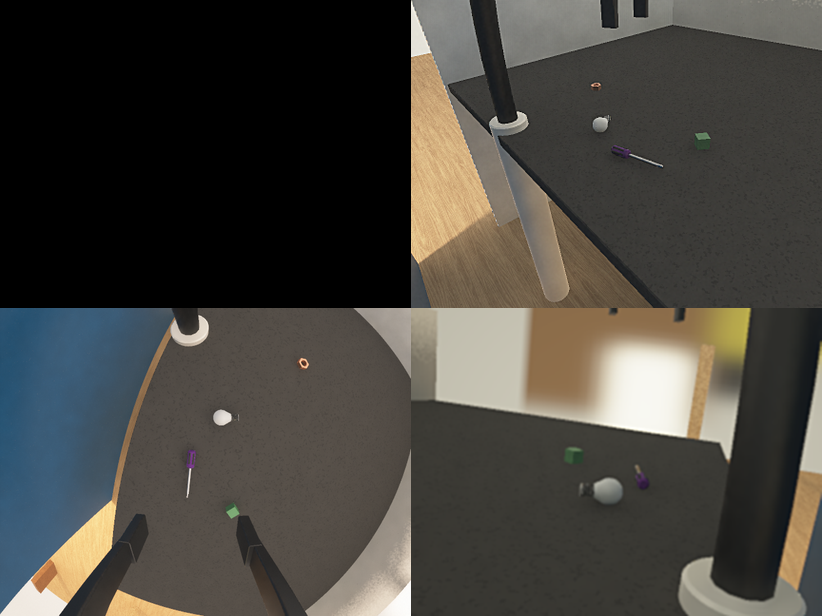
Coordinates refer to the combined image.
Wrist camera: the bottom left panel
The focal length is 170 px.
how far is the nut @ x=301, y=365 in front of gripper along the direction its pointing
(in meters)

roughly 0.229 meters

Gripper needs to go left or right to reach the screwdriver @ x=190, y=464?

left

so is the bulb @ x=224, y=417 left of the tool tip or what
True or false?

false

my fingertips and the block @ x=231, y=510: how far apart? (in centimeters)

roughly 26.3 centimeters

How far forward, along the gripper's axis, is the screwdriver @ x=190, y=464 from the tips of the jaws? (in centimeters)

roughly 23.3 centimeters

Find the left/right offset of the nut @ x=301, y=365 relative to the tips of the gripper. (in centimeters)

right by 25.3 centimeters

